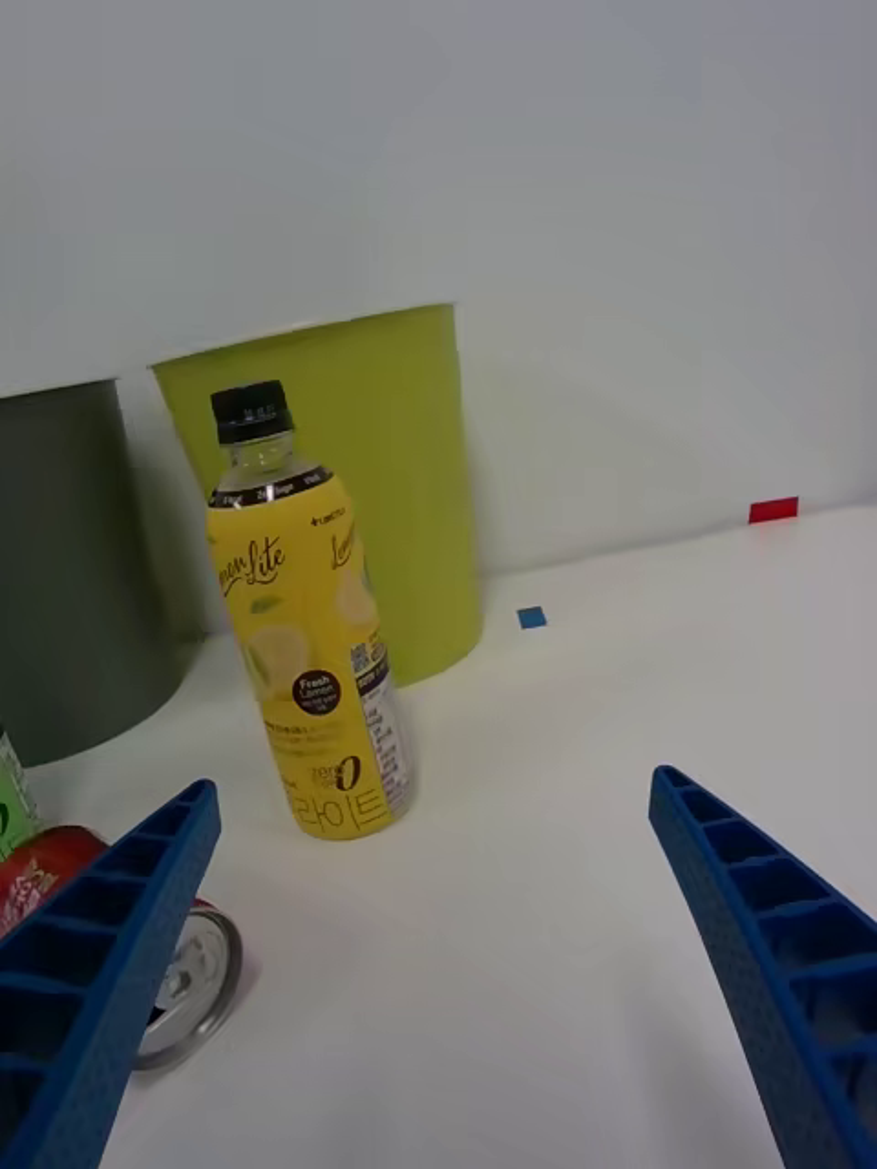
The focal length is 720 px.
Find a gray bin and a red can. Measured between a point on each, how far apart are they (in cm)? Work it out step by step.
Gray bin: pixel (75, 585), depth ≈ 45.4 cm
Red can: pixel (52, 866), depth ≈ 26.9 cm
Offset across the image ≈ 13.6 cm
Depth offset = 45.4 - 26.9 = 18.5 cm
Total distance = √(offset across the image² + depth offset²) = √(13.6² + 18.5²) = 23.0 cm
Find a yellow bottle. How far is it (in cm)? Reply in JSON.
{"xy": [311, 640], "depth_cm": 29.7}
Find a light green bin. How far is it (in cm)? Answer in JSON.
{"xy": [393, 477], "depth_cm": 42.5}
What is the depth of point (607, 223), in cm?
54.2
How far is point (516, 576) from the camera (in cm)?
63.0
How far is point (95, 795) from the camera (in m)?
0.42
